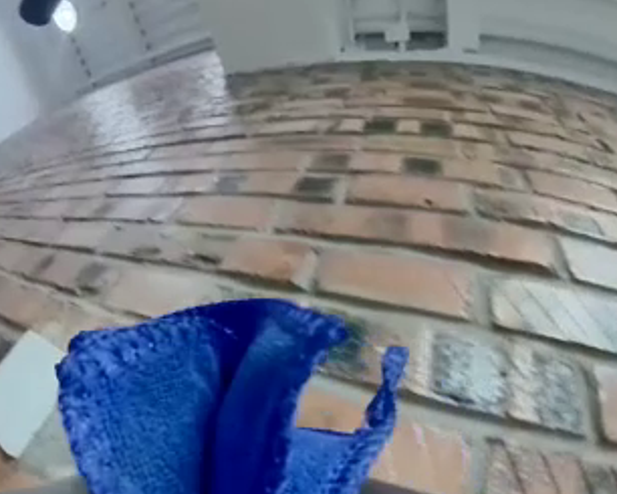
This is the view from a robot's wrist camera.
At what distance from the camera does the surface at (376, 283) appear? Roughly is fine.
22 cm
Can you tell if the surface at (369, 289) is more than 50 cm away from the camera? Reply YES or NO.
NO
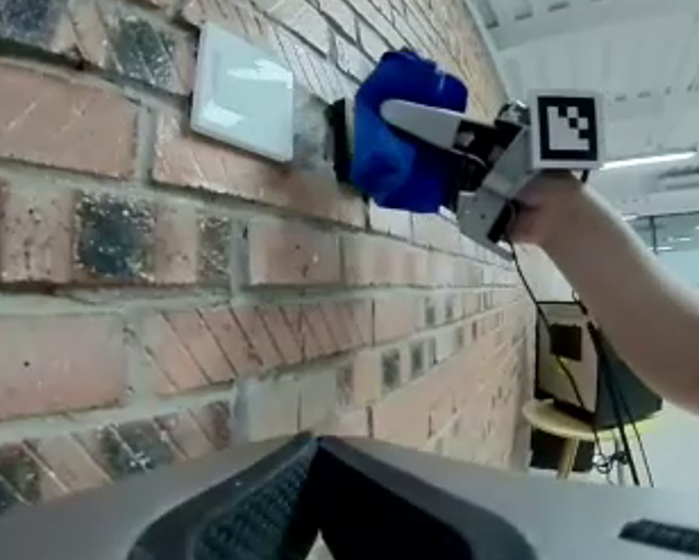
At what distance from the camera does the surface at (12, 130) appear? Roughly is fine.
11 cm
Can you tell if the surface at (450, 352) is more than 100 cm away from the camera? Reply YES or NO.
NO
